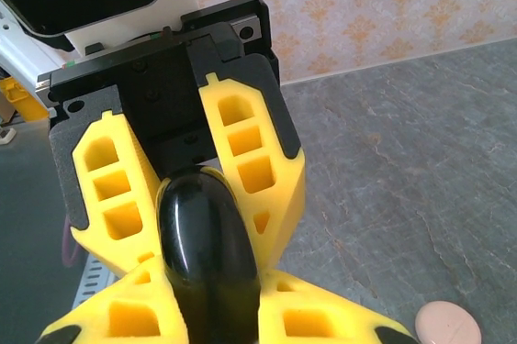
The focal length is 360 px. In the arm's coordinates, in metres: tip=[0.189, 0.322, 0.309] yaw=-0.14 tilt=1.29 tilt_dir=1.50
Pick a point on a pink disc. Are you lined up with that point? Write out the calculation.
Pink disc: at (448, 331)
Where the gripper would land, going straight down: (228, 286)
Offset right in the image ≈ 0.130 m
Offset up in the image ≈ 0.074 m (measured in the arm's xy plane; from this camera angle, the point appears below the landing spot)
Image right, in the arm's axes = (cos(yaw), sin(yaw)) = (cos(-0.14), sin(-0.14)) = (0.990, -0.140)
Image up, in the arm's axes = (-sin(yaw), cos(yaw)) = (0.140, 0.990)
Move = offset right * image right + offset up * image up = 0.130 * (0.990, -0.140) + 0.074 * (0.140, 0.990) = (0.139, 0.055) m
Target = tip + move = (0.189, 0.322) + (0.139, 0.055) = (0.328, 0.377) m
Length of the move = sqrt(0.139^2 + 0.055^2) = 0.149 m
Lined up (within 0.02 m)? 0.149 >= 0.02, so no
